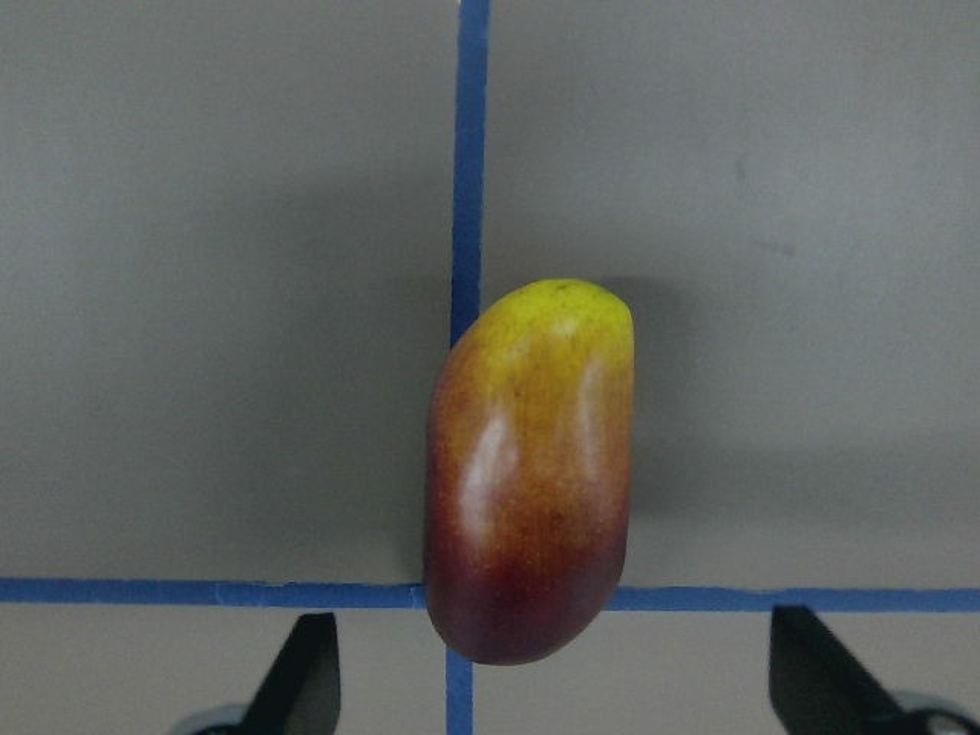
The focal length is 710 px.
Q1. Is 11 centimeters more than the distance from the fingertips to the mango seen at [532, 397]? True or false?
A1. true

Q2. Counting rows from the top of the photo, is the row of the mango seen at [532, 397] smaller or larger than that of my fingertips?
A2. smaller

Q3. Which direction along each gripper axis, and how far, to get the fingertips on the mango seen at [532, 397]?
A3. left: 0.3 centimeters, up: 4.7 centimeters, forward: 3.4 centimeters

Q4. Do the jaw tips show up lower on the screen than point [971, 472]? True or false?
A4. true

